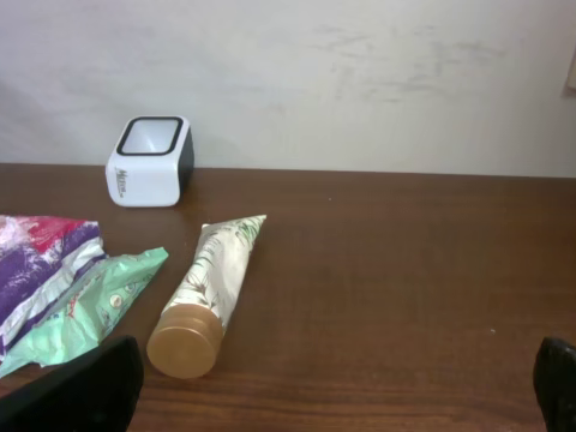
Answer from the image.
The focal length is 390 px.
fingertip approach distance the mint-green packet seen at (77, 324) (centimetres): 14.8
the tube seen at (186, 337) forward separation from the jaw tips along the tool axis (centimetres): 13.6
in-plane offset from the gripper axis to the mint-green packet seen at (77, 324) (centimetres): 18.6 to the left; 11.7 down
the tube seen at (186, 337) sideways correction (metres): 0.103 to the left
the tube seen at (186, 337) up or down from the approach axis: down
